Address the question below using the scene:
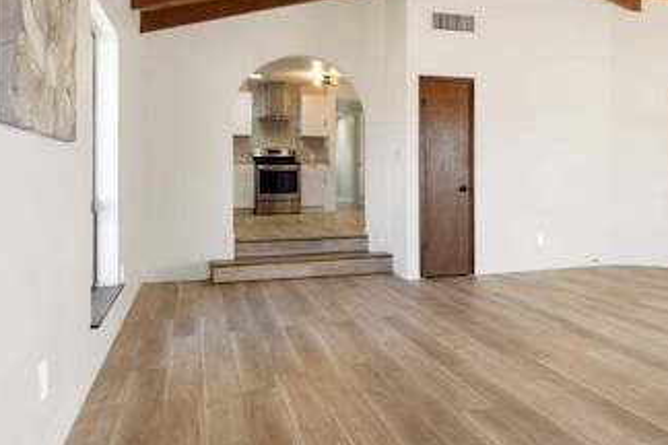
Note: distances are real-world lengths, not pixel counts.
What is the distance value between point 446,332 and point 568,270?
9.66 feet

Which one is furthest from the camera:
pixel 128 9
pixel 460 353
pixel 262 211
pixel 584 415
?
pixel 262 211

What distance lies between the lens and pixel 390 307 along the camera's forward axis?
5026 millimetres

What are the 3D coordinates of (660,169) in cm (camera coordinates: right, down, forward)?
(390, -62, 660)

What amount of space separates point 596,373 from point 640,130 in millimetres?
4542

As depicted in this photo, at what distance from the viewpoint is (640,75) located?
661cm

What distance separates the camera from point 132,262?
233 inches

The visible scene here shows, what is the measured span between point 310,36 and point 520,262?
347 centimetres

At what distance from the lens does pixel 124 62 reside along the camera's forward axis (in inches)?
196

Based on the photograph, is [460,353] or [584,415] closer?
[584,415]

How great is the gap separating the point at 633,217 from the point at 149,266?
17.9ft

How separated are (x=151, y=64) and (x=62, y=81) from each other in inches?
160

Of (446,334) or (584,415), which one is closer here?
(584,415)

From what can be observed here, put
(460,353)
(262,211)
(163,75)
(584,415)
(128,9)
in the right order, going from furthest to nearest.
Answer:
(262,211)
(163,75)
(128,9)
(460,353)
(584,415)

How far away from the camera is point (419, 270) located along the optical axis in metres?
6.30

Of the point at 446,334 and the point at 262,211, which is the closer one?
the point at 446,334

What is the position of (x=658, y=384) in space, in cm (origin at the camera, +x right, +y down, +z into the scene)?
(170, 85, 297)

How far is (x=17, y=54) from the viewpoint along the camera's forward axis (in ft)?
6.60

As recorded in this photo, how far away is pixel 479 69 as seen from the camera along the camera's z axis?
6.36m

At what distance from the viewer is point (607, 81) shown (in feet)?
22.0

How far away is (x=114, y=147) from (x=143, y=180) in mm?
1789

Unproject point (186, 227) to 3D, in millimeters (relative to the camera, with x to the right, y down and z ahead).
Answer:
(-1479, 31, 6679)

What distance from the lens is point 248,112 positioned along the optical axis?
1081 cm
